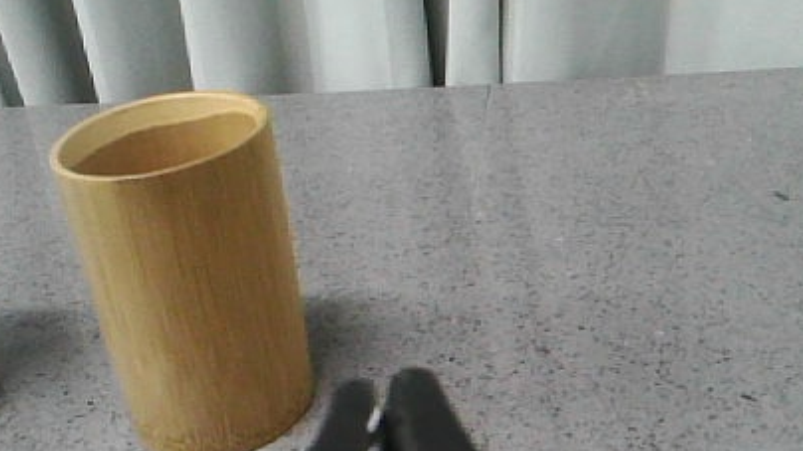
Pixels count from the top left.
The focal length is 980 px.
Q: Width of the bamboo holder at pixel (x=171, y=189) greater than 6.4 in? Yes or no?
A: No
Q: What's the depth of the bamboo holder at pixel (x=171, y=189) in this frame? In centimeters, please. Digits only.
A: 33.5
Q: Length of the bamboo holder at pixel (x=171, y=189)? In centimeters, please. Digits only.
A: 14.6
